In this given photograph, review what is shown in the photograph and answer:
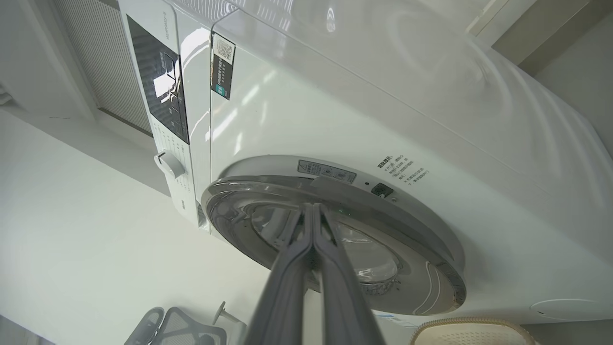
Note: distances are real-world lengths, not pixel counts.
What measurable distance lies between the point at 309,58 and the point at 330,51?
3.6 cm

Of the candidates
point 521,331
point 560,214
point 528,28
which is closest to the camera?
point 560,214

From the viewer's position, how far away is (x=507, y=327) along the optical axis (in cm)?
37.3

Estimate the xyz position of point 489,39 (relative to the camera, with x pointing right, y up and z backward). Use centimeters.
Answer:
(66.2, 48.1, -81.7)

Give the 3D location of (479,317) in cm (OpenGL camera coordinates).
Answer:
(32.5, -27.6, -42.7)

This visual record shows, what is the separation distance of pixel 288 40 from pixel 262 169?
0.162 metres

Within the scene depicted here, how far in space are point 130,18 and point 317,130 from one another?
25.7 centimetres

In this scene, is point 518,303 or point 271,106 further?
point 518,303

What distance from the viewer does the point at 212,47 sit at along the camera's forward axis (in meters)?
0.235

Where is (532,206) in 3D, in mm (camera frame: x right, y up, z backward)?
(260, -40, -260)

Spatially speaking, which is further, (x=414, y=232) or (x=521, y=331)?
(x=521, y=331)

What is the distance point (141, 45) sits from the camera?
283mm

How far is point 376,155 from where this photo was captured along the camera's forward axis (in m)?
0.262

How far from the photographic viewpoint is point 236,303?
5.432 ft

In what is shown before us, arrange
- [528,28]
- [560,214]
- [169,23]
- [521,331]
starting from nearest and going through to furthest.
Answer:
[169,23] → [560,214] → [521,331] → [528,28]

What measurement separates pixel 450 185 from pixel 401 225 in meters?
0.070

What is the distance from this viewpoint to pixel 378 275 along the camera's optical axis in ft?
1.522

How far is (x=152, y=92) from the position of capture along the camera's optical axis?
0.339 metres

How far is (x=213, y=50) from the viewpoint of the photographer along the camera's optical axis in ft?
0.777

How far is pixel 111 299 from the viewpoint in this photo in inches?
59.98

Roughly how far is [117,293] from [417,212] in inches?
81.78

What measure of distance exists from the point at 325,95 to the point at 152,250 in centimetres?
204.8

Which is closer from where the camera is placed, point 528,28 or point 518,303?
point 518,303
